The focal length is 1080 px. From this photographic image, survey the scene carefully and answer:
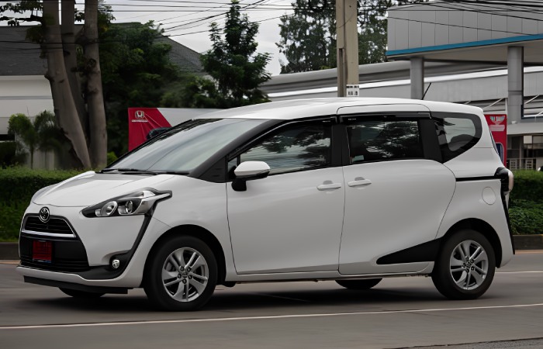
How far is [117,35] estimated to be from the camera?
4278cm

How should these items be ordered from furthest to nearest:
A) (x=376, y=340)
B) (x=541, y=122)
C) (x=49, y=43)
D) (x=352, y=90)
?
(x=541, y=122) → (x=49, y=43) → (x=352, y=90) → (x=376, y=340)

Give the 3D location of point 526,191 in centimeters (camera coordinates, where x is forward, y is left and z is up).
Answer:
(2284, -539, -35)

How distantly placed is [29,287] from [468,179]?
489 centimetres

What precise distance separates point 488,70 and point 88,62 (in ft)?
117

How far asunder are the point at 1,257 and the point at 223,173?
8.09 metres

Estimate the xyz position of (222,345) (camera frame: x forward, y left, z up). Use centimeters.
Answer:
(766, 35, -121)

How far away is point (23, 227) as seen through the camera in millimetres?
9797

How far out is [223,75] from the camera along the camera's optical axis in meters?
38.7

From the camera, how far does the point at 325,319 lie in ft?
30.2

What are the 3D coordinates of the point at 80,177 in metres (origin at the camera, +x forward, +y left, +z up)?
(10.20, 1.81, -0.03)

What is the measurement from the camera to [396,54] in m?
45.8

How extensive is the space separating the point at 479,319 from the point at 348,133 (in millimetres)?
2246

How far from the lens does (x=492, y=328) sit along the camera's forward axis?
29.5 feet

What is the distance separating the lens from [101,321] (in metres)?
8.73

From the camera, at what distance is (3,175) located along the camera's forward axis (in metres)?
18.2

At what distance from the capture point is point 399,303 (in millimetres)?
10781

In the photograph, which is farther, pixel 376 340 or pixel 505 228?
pixel 505 228

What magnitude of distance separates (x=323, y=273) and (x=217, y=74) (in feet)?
95.9

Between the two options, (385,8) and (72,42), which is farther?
(385,8)

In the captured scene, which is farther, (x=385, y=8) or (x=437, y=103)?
(x=385, y=8)

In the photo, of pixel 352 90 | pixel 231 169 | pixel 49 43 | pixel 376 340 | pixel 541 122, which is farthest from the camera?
pixel 541 122

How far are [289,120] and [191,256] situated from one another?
1738 millimetres
